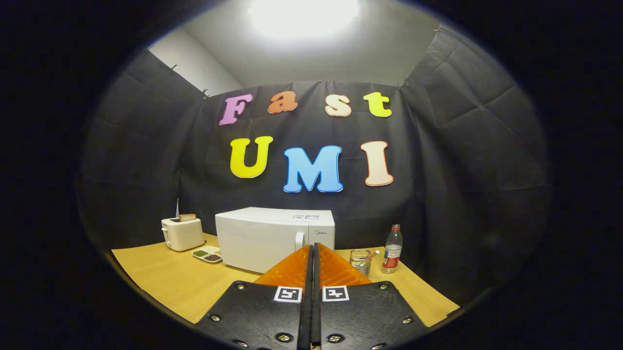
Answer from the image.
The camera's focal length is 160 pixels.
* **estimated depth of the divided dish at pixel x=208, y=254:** 47.4 cm
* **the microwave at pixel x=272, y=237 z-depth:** 41.9 cm
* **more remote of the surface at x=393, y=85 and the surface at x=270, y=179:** the surface at x=393, y=85
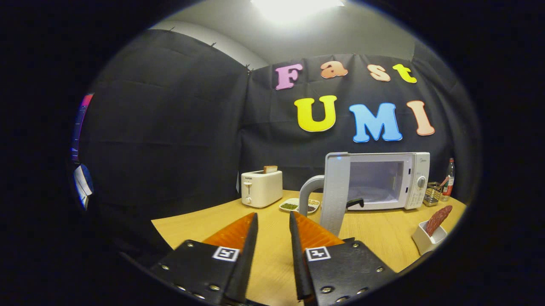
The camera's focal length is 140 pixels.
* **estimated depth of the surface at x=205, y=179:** 74.9 cm
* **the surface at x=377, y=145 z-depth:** 68.1 cm
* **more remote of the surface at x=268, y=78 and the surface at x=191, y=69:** the surface at x=268, y=78
